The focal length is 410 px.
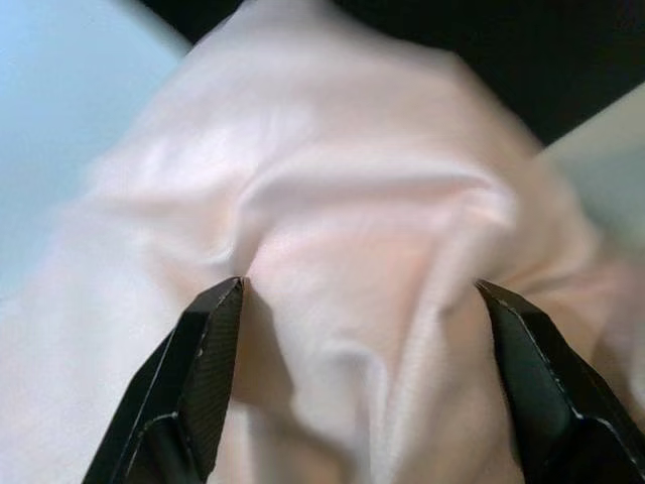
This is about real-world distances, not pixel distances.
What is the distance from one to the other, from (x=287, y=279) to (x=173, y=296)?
0.038 metres

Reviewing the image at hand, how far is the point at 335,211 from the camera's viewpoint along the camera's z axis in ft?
0.340

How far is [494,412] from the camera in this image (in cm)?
8.7

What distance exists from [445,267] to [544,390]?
30 millimetres

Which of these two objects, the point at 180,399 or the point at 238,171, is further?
the point at 238,171

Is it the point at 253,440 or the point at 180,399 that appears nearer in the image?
the point at 180,399

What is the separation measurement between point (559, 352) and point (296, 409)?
5.9 centimetres

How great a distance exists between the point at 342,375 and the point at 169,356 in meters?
0.036

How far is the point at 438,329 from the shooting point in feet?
0.281

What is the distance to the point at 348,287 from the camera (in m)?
0.095

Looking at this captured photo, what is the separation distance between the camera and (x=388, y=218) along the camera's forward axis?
0.099 metres

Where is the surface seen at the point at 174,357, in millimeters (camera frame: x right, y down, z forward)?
(-28, 23, 78)

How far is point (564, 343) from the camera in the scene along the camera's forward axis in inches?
3.21

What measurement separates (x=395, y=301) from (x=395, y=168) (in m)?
0.031

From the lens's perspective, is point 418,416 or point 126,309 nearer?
point 418,416

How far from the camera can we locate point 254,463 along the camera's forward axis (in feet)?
0.327

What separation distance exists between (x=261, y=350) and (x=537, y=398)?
62 millimetres

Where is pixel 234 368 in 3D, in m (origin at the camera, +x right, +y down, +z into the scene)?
(-0.023, 0.034, 0.105)

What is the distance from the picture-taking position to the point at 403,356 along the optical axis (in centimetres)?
8.5

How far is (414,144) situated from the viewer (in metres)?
0.098

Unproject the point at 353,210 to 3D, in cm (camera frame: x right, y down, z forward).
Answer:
(0.8, -0.7, 10.2)
